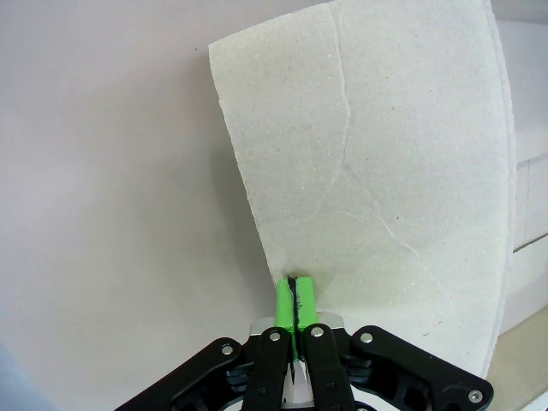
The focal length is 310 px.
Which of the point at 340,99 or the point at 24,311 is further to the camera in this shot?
the point at 24,311

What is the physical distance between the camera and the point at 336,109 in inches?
4.92

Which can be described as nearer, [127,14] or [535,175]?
[127,14]

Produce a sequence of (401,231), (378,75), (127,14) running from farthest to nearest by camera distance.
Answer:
(127,14) > (401,231) > (378,75)

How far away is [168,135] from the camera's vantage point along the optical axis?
190 mm

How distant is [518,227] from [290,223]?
0.241 metres

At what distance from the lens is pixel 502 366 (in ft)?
0.810

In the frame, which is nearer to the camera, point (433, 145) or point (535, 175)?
point (433, 145)

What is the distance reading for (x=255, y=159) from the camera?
0.140 meters

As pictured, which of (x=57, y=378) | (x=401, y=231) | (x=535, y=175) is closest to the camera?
(x=401, y=231)

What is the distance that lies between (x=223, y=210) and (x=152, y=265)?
71 millimetres

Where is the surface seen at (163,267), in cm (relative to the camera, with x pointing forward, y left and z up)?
(22.0, 8.1, -4.3)

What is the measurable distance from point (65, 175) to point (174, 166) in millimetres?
88

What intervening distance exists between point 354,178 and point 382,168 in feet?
0.043

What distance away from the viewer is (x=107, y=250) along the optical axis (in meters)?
0.213

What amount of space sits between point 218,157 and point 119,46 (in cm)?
10.4

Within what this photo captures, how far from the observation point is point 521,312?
0.271 meters

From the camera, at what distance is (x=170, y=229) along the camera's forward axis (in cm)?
21.0

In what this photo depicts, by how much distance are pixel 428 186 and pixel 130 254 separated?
0.203 m

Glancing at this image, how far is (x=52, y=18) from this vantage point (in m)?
0.153

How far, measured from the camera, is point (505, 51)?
17.7 centimetres

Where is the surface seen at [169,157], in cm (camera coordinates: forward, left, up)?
(19.5, 6.8, 3.4)

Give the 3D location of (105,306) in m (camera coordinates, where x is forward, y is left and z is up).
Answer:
(0.229, 0.142, -0.082)
